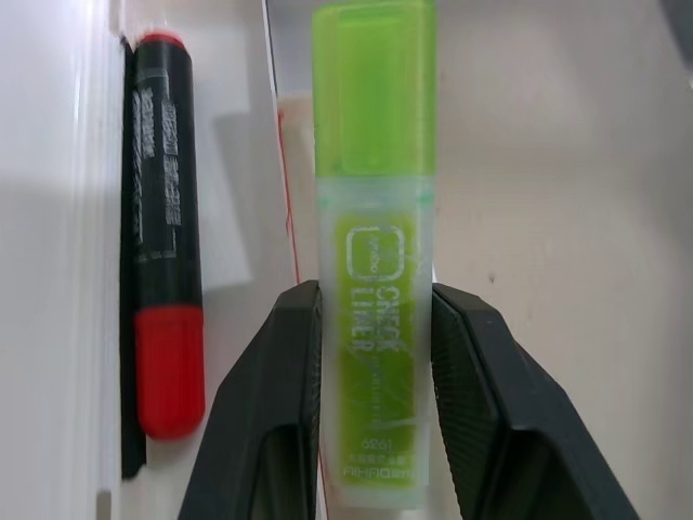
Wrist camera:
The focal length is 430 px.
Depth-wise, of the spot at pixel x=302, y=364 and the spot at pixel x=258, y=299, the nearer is the spot at pixel x=302, y=364.
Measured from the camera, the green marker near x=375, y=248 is 0.09 metres away.
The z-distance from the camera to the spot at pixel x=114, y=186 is 0.13 metres.
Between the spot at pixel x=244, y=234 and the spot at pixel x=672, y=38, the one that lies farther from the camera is the spot at pixel x=672, y=38.
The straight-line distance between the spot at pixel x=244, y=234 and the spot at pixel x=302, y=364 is 0.07 metres.
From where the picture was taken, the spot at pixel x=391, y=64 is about 0.09 metres away.
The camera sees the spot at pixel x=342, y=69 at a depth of 0.09 metres.
